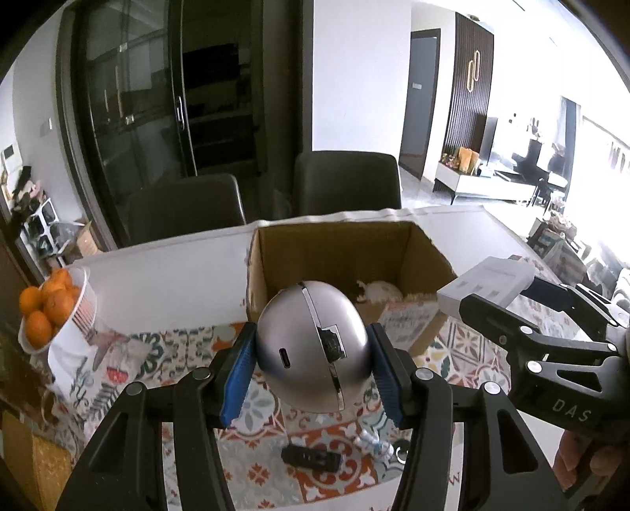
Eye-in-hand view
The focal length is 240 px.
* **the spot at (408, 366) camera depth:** 82 mm
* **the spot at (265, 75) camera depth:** 1104 mm
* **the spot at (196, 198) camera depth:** 587 mm
